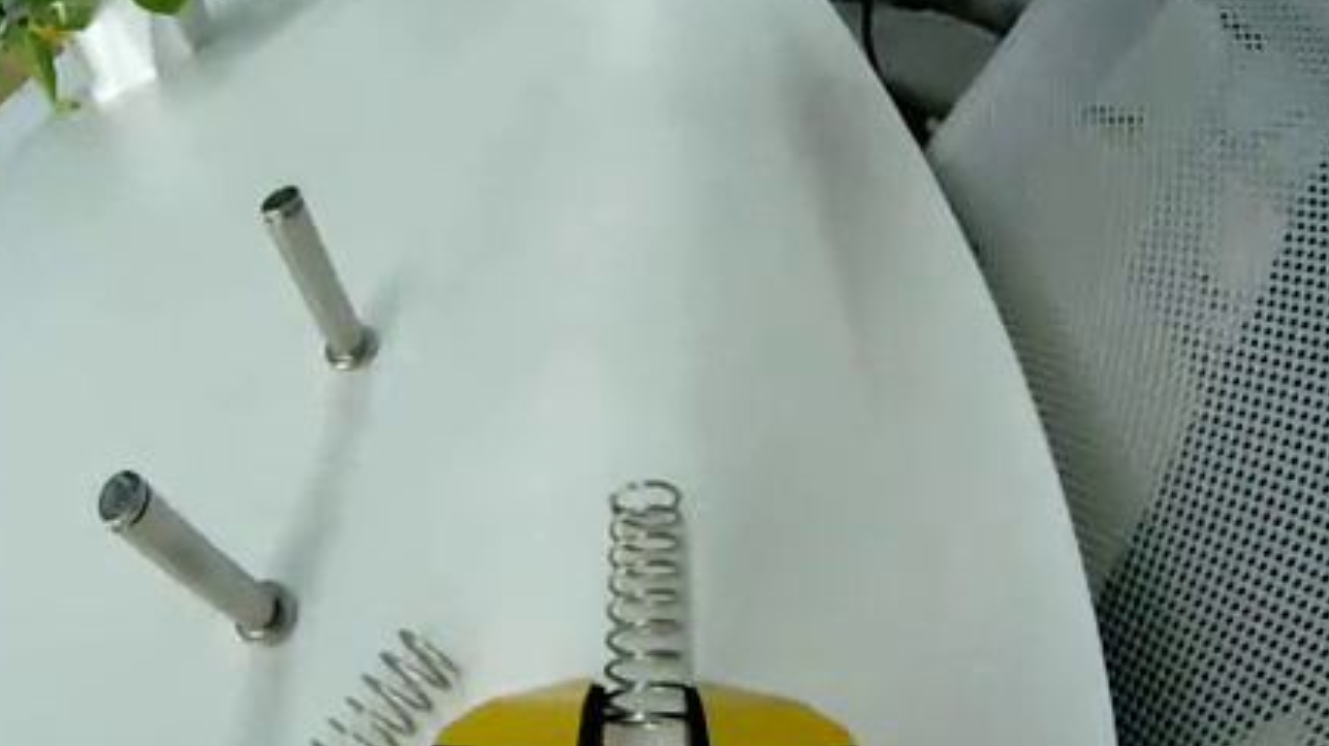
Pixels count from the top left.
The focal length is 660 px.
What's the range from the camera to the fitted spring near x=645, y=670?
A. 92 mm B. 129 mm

B. 129 mm

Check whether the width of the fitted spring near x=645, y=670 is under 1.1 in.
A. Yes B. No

A. Yes

